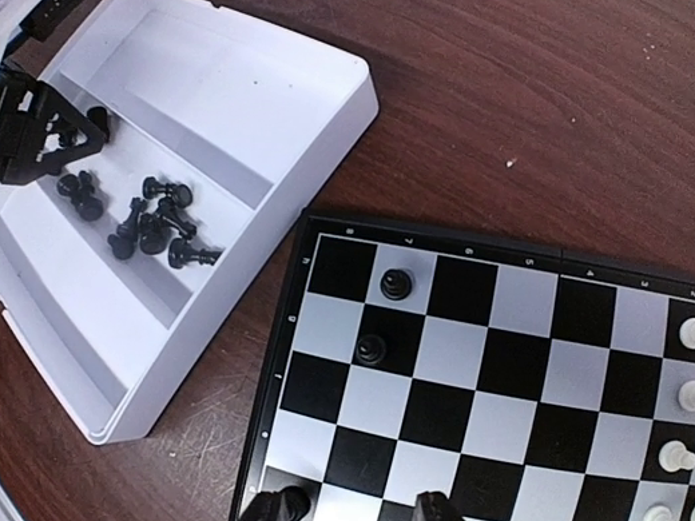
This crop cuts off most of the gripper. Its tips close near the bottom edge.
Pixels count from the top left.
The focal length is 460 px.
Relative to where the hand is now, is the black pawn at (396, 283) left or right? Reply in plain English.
To center on the black pawn at (396, 283), the arm must translate right.
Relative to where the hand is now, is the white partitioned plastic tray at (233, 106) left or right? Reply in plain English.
To center on the white partitioned plastic tray at (233, 106), the arm must translate left.
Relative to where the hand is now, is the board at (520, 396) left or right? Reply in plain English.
To center on the board at (520, 396), the arm must translate right.
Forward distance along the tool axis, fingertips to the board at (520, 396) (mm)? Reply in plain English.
The approach-axis offset between the TCP and the board at (520, 396) is 99 mm.
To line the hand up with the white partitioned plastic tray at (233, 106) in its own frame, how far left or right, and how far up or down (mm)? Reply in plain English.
To line the gripper up with the white partitioned plastic tray at (233, 106) in its own frame, it should move 78 mm to the left and 75 mm up.
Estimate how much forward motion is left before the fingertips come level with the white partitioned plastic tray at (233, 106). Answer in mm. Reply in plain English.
For the fingertips to be even with the white partitioned plastic tray at (233, 106), the arm must advance 254 mm.
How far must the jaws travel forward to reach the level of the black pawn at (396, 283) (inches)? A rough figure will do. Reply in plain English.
Along the tool axis, the black pawn at (396, 283) sits beyond the tool tip by 5 in.
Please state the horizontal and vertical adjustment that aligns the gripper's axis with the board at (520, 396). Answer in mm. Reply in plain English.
The alignment correction needed for the board at (520, 396) in the gripper frame is 84 mm to the right and 48 mm down.
